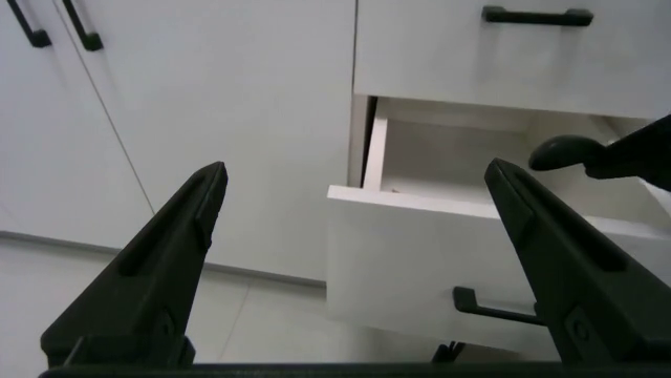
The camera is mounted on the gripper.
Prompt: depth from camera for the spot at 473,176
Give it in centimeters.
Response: 58.2

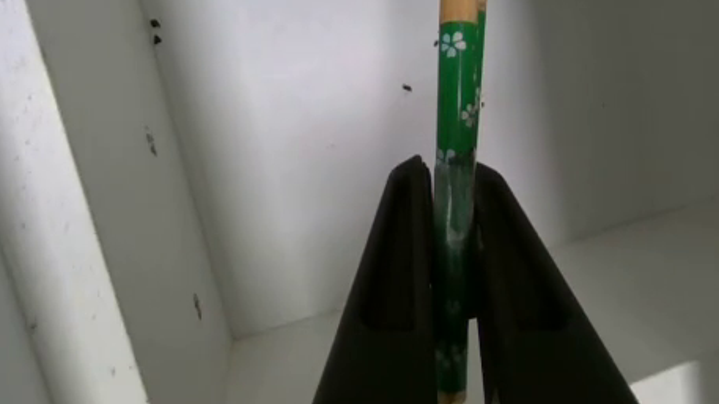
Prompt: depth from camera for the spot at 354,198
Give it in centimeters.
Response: 24.8

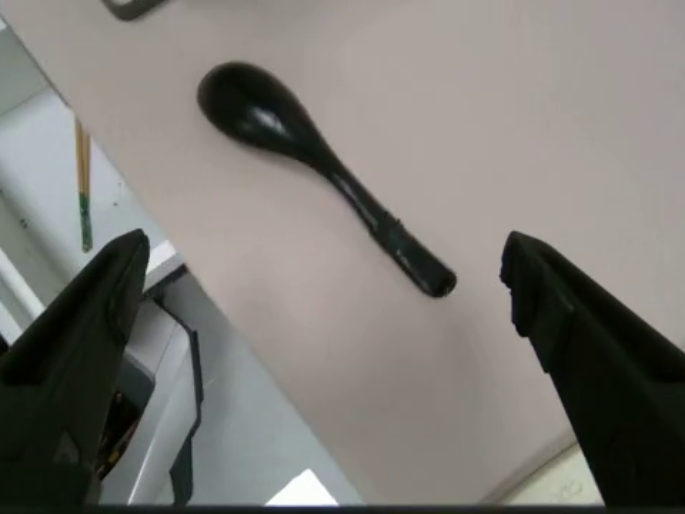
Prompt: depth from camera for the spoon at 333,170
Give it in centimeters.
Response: 21.2

